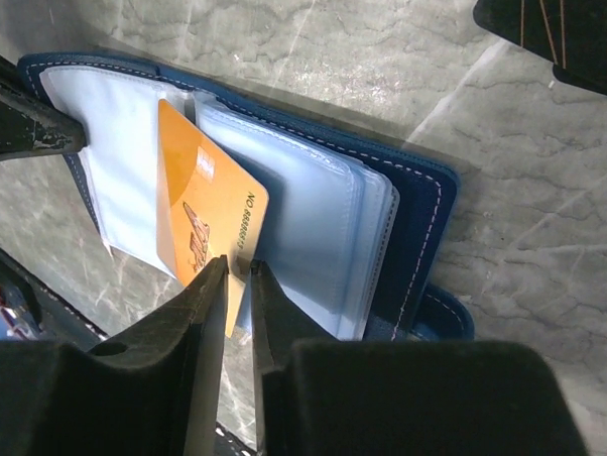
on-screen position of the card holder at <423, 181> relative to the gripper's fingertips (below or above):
Above
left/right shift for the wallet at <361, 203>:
Right 1.3 in
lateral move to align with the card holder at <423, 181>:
Right 1.8 in
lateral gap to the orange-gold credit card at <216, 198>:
Left 0.3 in
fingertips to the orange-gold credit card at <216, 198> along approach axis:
0.6 in
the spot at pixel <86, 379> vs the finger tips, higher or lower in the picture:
Lower
